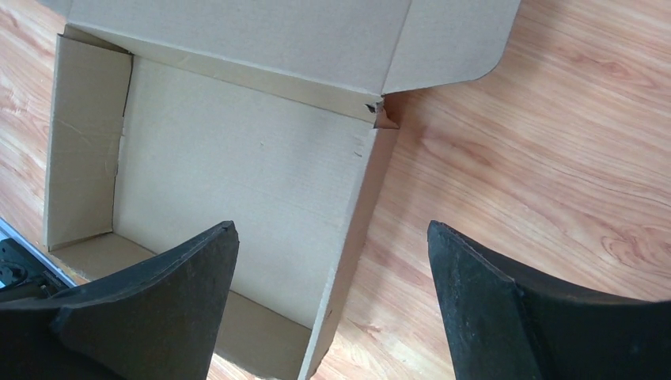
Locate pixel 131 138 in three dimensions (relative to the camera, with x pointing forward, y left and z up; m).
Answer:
(0.333, 0.198, 0.048)

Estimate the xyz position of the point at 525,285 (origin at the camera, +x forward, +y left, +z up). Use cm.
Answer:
(7.6, -4.4, -2.2)

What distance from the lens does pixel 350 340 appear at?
11.34 inches

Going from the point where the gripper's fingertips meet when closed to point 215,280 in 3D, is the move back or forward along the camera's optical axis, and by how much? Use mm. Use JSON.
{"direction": "back", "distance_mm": 28}

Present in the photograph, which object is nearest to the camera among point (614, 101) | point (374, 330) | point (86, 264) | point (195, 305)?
point (195, 305)

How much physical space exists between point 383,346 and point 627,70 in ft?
0.808

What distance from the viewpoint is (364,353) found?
28.5 centimetres

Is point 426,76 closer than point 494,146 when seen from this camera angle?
Yes

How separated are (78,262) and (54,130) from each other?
0.379ft

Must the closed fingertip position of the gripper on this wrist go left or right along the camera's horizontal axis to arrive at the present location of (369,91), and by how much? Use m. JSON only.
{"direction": "right", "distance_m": 0.026}

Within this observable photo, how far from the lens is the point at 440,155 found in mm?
230

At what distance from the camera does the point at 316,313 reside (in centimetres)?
28.8

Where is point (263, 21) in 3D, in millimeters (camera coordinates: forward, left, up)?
(205, 41, 101)

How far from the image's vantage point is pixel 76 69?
27.1cm

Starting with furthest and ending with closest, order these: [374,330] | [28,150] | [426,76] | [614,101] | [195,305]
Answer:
[28,150] > [374,330] > [614,101] > [426,76] > [195,305]

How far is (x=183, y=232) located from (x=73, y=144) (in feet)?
0.394

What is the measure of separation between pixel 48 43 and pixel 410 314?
44.3 cm

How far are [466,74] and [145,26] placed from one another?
0.211 metres

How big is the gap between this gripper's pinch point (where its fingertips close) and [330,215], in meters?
0.121

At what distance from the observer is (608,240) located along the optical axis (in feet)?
0.669

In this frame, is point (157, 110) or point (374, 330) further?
point (157, 110)

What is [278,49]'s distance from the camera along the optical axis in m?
0.201

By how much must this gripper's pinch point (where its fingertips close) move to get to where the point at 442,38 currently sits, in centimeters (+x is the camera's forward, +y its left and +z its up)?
(1.7, -6.0, 9.2)

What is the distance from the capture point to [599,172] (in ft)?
0.652

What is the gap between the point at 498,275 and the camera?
0.084 meters

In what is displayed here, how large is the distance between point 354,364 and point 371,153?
198 mm

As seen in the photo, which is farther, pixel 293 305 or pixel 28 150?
pixel 28 150
